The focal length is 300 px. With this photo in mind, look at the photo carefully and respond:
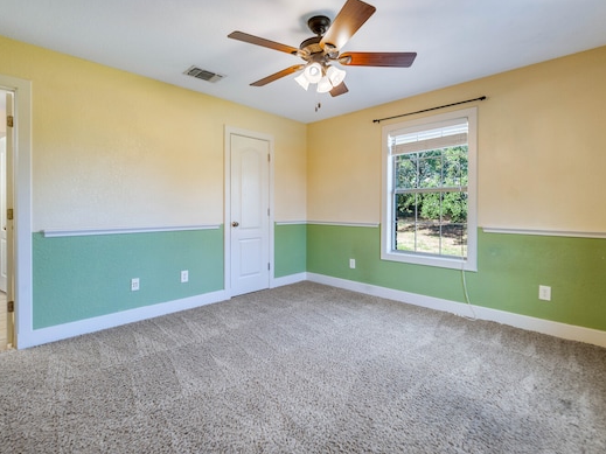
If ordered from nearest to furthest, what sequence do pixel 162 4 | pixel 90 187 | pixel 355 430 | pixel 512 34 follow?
pixel 355 430, pixel 162 4, pixel 512 34, pixel 90 187

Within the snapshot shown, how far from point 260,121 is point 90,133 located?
6.61 feet

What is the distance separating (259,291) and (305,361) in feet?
6.21

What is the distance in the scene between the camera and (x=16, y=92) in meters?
2.28

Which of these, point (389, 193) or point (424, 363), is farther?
point (389, 193)

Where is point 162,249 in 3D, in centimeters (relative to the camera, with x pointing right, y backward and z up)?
(-150, -316, -23)

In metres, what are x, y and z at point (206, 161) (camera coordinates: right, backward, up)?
(-1.14, -3.47, 0.77)

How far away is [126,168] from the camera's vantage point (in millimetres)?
2858

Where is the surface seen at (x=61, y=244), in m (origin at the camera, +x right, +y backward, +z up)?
(-2.09, -2.53, -0.15)

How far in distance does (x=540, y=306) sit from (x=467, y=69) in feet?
7.47

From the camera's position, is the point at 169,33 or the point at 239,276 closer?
the point at 169,33

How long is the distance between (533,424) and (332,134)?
3.70 metres

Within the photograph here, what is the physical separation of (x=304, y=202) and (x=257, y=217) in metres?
0.94

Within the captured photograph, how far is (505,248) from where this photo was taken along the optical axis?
9.69ft

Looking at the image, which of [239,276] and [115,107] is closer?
[115,107]

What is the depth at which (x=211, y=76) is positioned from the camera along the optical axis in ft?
9.56

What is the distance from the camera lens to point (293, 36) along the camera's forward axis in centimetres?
225

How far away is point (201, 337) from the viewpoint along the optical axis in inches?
103

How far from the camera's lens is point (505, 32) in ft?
7.23

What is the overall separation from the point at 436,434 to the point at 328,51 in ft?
7.55

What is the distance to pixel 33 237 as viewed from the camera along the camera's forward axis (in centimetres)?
239

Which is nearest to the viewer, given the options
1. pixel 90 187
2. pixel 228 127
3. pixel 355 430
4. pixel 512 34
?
pixel 355 430

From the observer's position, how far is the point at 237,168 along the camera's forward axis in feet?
12.4
